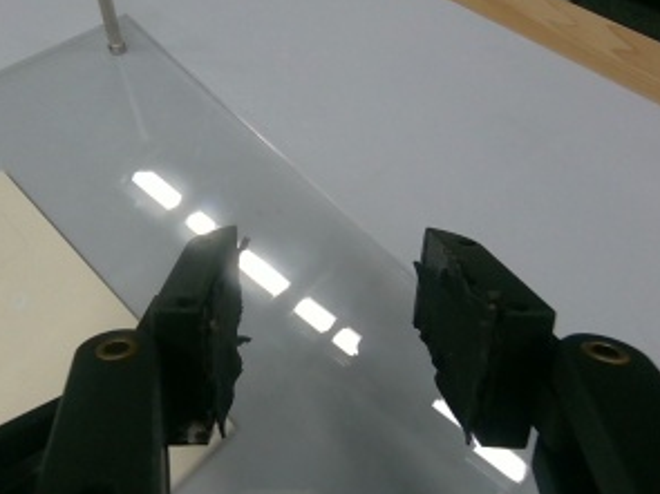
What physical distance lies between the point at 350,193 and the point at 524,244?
70mm

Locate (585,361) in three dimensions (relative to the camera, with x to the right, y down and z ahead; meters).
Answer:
(0.035, 0.016, 0.070)

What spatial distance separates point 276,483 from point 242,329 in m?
0.049

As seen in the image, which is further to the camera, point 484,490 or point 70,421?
point 484,490

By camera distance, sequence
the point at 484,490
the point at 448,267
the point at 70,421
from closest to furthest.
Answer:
the point at 70,421 < the point at 448,267 < the point at 484,490

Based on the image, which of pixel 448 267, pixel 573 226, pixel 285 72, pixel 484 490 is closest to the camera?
pixel 448 267

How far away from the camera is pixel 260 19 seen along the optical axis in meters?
0.248

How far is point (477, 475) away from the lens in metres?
0.151

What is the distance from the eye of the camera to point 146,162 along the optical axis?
192 mm

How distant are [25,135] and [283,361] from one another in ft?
0.471

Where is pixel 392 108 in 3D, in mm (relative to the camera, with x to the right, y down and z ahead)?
(28, -64, 226)

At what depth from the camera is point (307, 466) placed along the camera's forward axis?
144 mm

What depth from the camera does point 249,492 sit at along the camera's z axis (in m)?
0.138

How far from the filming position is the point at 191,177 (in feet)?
0.628

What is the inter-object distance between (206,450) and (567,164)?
0.187 m

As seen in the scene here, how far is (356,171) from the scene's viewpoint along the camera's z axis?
205mm

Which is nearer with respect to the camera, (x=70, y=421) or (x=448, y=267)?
(x=70, y=421)

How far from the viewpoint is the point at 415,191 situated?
20.3 cm

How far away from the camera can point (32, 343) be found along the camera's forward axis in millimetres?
149

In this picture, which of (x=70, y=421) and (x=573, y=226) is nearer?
(x=70, y=421)

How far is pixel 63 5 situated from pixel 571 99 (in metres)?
0.257

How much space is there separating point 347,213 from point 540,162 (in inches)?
3.61

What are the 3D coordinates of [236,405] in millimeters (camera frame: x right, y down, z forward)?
(-30, 50, 150)
